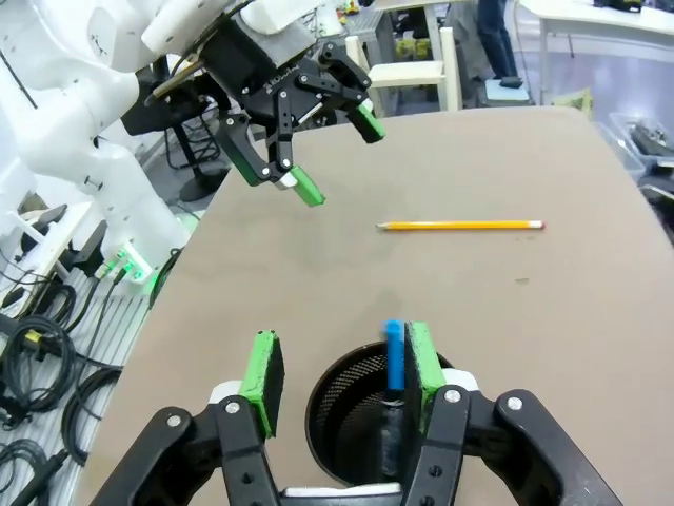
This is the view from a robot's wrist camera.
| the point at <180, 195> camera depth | 240.5 cm |
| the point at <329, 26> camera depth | 180.1 cm |
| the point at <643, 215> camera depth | 33.1 cm |
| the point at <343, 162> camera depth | 53.7 cm |
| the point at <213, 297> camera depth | 40.5 cm |
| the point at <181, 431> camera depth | 9.0 cm |
